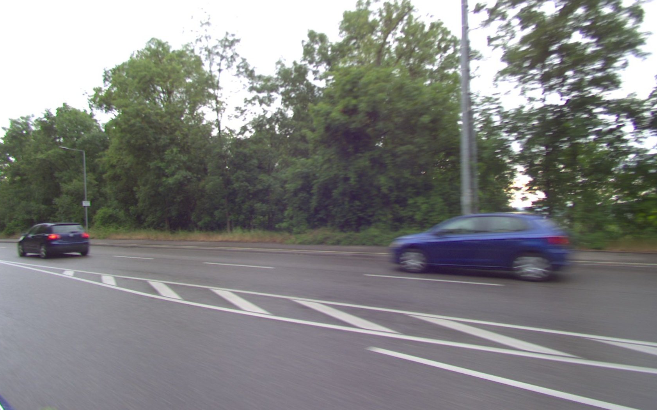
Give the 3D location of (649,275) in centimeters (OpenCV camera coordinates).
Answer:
(705, 152, 894)

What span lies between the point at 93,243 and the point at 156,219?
1441 cm

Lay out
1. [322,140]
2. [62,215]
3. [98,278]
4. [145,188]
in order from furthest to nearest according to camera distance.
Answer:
1. [62,215]
2. [145,188]
3. [322,140]
4. [98,278]

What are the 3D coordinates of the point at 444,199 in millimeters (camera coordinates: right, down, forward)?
(5012, -211, 17167)

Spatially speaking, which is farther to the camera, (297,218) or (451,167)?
(297,218)

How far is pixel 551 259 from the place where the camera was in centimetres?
804

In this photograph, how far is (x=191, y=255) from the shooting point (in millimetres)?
16128

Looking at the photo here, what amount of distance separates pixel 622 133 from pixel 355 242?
33.0 feet

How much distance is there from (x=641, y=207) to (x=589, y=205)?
141 cm

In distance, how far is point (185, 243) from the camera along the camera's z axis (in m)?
22.6

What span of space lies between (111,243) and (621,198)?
27.1 metres

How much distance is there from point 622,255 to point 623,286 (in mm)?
608

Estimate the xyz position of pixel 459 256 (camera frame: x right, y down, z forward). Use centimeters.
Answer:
(298, 116, 908)

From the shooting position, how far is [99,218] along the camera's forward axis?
33634 mm

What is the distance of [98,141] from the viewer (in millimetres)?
41882

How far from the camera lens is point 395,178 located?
17.0 metres

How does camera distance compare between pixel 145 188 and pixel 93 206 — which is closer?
pixel 145 188

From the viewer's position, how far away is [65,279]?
9689 millimetres

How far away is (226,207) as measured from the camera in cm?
2722

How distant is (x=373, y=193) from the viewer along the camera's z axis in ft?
60.1

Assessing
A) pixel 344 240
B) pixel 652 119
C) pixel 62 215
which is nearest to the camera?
pixel 652 119

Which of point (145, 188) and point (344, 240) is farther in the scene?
point (145, 188)

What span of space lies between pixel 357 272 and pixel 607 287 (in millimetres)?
5119
